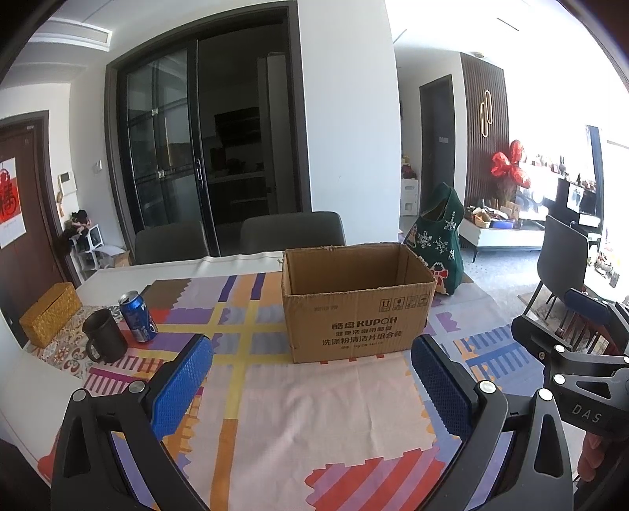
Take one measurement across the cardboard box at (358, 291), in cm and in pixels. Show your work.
Physical size ≈ 20.3 cm
Edge pixels: (356, 245), (363, 356)
Size in pixels = √((363 - 356)² + (356 - 245)²) = 111 px
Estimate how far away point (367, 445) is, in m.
0.253
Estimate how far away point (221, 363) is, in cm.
39.7
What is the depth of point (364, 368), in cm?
37.6
